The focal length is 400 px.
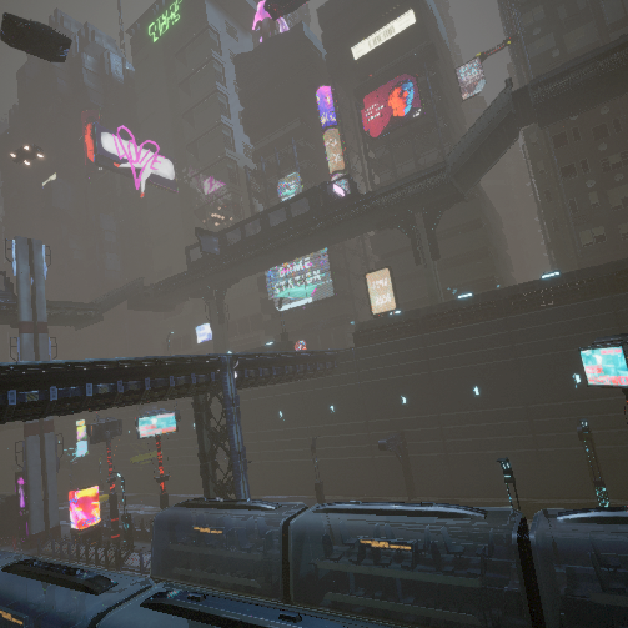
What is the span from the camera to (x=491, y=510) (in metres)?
24.7

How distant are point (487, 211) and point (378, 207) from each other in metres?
15.1

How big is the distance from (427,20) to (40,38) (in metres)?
39.4

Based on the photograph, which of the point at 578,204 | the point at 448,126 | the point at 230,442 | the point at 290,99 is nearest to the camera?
the point at 230,442

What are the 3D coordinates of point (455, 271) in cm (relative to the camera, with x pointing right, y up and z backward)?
(1410, 418, -3943)

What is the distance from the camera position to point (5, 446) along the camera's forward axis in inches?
2757

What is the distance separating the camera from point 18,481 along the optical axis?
36.8 m

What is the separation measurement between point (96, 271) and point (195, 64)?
41.3 m

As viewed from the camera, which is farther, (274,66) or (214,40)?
(214,40)

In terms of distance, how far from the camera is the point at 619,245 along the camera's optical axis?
32629mm

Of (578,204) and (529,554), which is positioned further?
(578,204)

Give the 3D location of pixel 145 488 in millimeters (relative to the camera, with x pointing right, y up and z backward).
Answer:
(-20117, -21010, -48085)

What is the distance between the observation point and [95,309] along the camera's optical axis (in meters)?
42.9

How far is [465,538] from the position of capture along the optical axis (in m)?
21.4

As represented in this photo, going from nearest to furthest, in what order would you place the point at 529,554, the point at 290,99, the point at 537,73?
the point at 529,554
the point at 537,73
the point at 290,99

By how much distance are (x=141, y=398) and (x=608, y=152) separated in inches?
1584

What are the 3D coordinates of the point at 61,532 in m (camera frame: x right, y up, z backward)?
(-23.06, -20.08, -36.94)

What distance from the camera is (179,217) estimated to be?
70830mm

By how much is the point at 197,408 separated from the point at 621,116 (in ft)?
132

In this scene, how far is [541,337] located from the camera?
25.6 m

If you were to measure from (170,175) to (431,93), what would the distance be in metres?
47.6

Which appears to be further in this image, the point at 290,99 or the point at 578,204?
the point at 290,99

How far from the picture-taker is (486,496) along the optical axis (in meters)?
27.3
